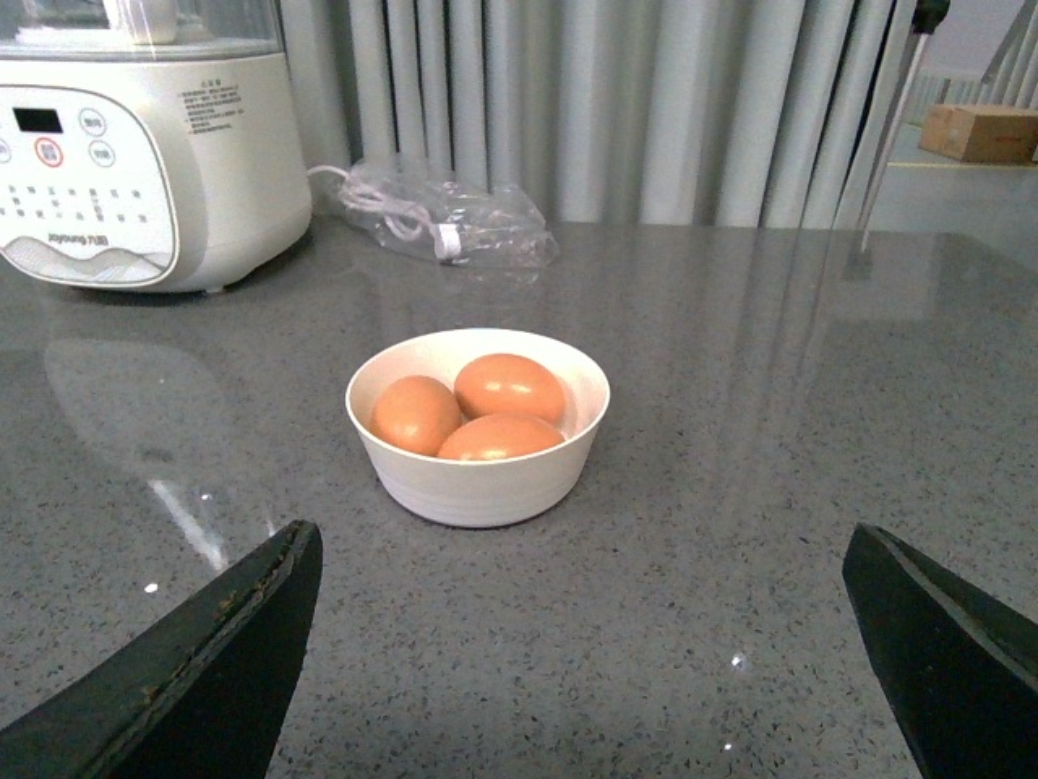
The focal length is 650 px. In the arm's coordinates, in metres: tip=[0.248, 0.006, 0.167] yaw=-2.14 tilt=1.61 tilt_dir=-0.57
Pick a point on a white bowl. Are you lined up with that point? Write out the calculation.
White bowl: at (479, 487)
Where the gripper would land if lowered straight down: below the image
Offset right in the image ≈ -0.027 m
Offset up in the image ≈ 0.130 m
Image right, in the arm's axes = (cos(yaw), sin(yaw)) = (cos(-2.14), sin(-2.14)) = (-0.539, -0.842)
Image up, in the arm's axes = (-sin(yaw), cos(yaw)) = (0.842, -0.539)
Move = offset right · image right + offset up · image up = -0.027 · (-0.539, -0.842) + 0.130 · (0.842, -0.539) = (0.124, -0.047) m
Target = tip + move = (0.248, 0.006) + (0.124, -0.047) = (0.372, -0.041) m
Length of the move = √(0.124² + (-0.047)²) = 0.133 m
Lined up (within 0.02 m)? 0.133 ≥ 0.02, so no
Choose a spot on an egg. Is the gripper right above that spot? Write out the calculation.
Egg: at (510, 387)
Where the gripper would land if lowered straight down: below the image
Offset right in the image ≈ -0.016 m
Offset up in the image ≈ 0.201 m
Image right, in the arm's axes = (cos(yaw), sin(yaw)) = (cos(-2.14), sin(-2.14)) = (-0.539, -0.842)
Image up, in the arm's axes = (-sin(yaw), cos(yaw)) = (0.842, -0.539)
Move = offset right · image right + offset up · image up = -0.016 · (-0.539, -0.842) + 0.201 · (0.842, -0.539) = (0.178, -0.095) m
Target = tip + move = (0.248, 0.006) + (0.178, -0.095) = (0.426, -0.089) m
Length of the move = √(0.178² + (-0.095)²) = 0.202 m
Lined up (within 0.02 m)? 0.202 ≥ 0.02, so no
